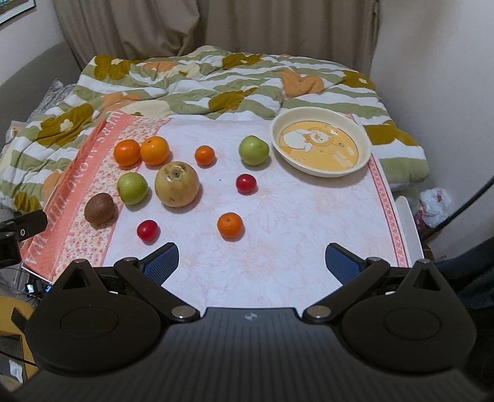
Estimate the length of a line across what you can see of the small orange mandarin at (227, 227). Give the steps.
Real size ≈ 3.6 cm
Endpoints: (218, 231), (243, 222)
Apparent size = √((243 − 218)² + (231 − 222)²) = 27 px
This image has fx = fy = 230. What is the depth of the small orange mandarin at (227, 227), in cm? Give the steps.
Depth = focal length × real size ÷ apparent size = 230 × 3.6 ÷ 27 = 30.7 cm
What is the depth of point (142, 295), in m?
0.06
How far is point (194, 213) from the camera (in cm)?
35.6
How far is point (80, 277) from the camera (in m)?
0.07
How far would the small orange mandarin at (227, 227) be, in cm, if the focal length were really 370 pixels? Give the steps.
Depth = focal length × real size ÷ apparent size = 370 × 3.6 ÷ 27 = 49.3 cm
